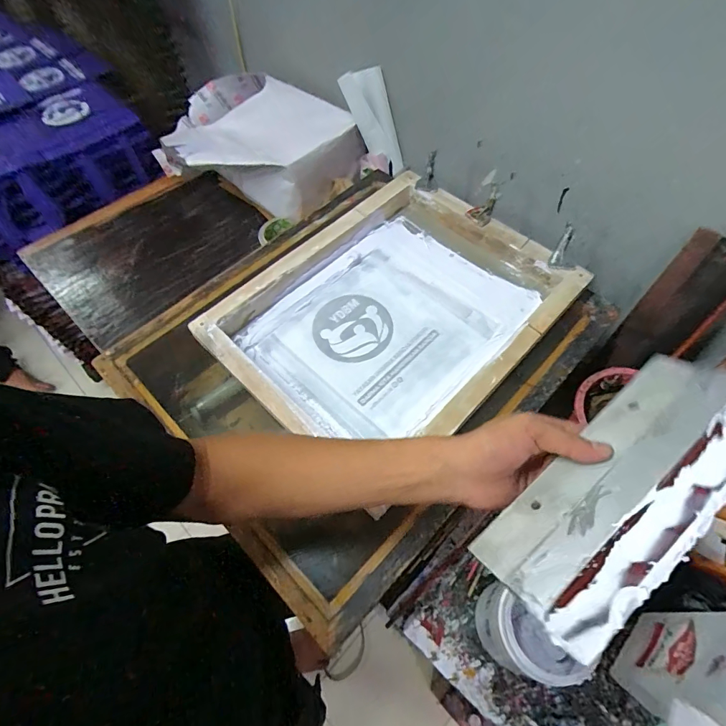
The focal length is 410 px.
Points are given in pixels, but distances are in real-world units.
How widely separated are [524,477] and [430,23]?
30.92 inches

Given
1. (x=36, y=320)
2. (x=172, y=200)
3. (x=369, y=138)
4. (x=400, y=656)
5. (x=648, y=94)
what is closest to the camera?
(x=648, y=94)

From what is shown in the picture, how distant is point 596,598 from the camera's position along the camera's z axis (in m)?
0.262

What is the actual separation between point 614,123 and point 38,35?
1561 millimetres

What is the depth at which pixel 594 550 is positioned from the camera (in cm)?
28.0

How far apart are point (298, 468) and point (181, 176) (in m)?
0.931

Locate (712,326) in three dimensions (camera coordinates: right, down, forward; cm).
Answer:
(50.5, -5.2, 59.9)

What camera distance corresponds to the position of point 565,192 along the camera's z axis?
2.269 ft

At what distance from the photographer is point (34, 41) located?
120.8 cm

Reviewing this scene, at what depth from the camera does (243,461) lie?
1.175ft

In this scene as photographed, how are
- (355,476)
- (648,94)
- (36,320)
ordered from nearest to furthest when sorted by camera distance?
(355,476)
(648,94)
(36,320)

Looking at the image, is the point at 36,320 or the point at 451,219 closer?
the point at 451,219

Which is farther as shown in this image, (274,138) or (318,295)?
(274,138)

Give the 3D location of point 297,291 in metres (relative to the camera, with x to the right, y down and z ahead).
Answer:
(-0.102, -0.111, 0.646)

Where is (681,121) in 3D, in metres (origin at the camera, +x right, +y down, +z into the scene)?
(0.436, -0.330, 0.567)

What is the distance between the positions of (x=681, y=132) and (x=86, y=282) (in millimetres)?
1071

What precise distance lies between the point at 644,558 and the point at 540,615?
76 mm

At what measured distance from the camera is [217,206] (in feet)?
3.312

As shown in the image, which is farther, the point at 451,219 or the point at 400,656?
the point at 400,656

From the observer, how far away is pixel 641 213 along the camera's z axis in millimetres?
639

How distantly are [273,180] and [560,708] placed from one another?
3.183ft

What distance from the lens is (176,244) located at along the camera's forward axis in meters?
0.950

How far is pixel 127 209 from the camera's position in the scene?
1.030 m
